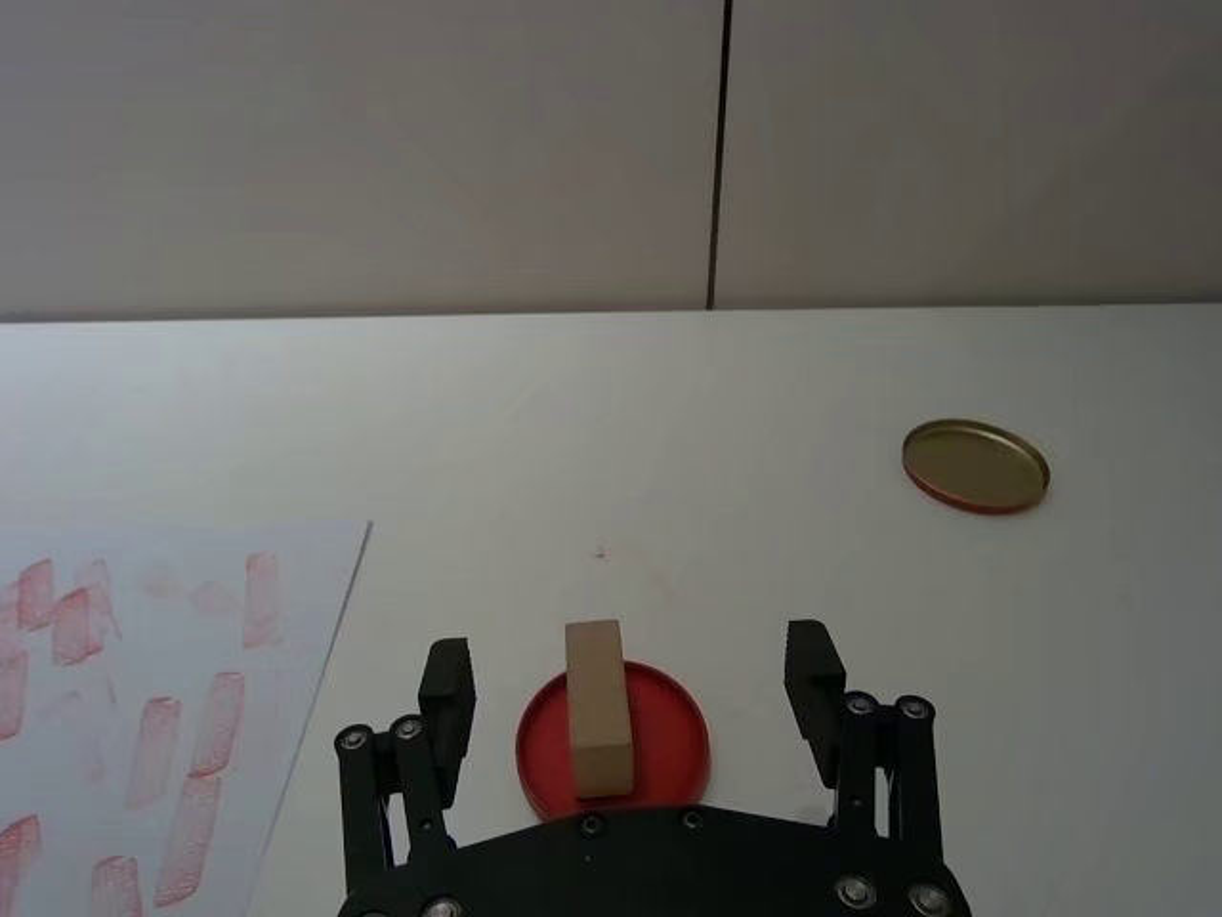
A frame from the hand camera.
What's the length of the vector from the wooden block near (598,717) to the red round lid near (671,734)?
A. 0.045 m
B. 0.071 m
A
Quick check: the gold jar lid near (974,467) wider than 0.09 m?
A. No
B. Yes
A
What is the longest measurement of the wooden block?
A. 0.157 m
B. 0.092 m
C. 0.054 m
C
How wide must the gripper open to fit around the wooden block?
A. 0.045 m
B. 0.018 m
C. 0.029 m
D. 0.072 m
B
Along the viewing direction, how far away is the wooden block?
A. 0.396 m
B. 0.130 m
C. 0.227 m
C
